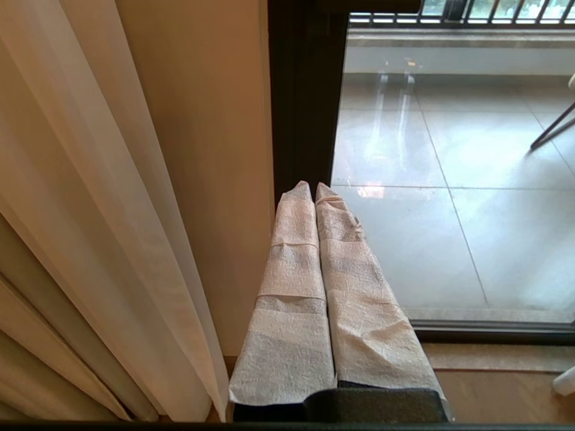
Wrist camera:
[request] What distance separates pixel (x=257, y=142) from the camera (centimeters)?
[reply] 55.6 centimeters
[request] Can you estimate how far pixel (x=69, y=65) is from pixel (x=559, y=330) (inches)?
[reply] 60.5 inches
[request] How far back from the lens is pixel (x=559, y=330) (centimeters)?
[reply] 129.0 centimeters
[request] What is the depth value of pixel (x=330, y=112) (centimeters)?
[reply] 62.7 centimeters
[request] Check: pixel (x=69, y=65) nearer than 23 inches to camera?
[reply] Yes
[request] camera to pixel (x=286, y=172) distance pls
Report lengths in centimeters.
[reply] 71.2 centimeters
